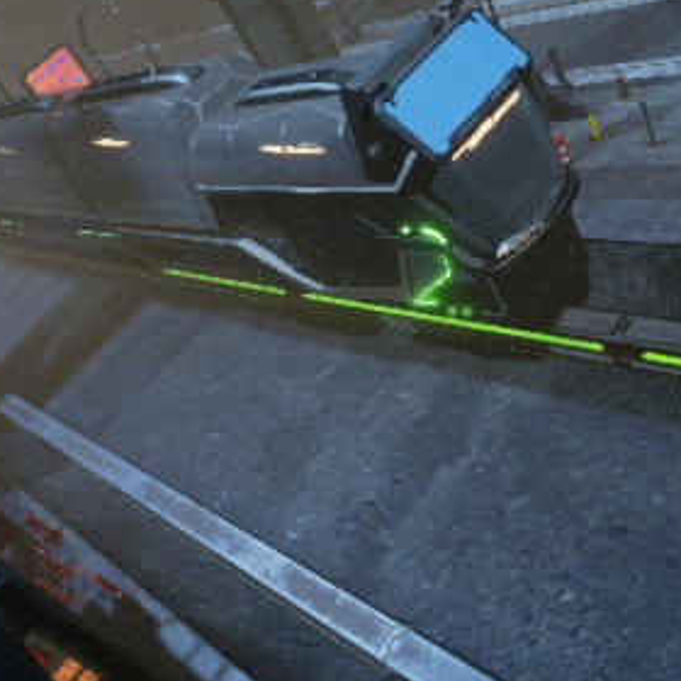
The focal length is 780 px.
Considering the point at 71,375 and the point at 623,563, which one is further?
the point at 71,375

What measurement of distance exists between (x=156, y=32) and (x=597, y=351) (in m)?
41.8

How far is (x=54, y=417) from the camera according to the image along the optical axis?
2378 cm

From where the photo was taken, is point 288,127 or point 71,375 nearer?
point 288,127

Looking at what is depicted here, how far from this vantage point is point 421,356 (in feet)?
55.1

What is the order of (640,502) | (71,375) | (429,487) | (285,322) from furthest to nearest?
(71,375), (285,322), (429,487), (640,502)

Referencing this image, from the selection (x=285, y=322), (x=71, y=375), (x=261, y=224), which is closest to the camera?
(x=261, y=224)

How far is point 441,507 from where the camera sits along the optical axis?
1330cm

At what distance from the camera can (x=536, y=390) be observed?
1425 centimetres

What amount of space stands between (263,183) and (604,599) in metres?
9.85

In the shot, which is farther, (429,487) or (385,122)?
(429,487)

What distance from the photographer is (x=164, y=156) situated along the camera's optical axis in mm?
19328

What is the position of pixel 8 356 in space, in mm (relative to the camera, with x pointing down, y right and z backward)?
(806, -11920, -29344)

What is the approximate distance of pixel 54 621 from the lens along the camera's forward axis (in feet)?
34.8

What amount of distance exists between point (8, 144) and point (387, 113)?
1875 centimetres

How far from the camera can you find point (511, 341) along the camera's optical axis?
15.3 meters

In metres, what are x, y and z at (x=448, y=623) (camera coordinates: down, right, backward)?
(4.41, 1.69, -11.45)

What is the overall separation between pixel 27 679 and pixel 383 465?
8191 millimetres

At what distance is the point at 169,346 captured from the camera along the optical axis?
23.3 meters

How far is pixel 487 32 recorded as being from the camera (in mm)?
12610

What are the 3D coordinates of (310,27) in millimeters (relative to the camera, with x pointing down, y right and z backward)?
(-7588, -654, -20875)

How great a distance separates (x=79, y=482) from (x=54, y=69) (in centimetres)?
5293

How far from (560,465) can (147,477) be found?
30.6 ft
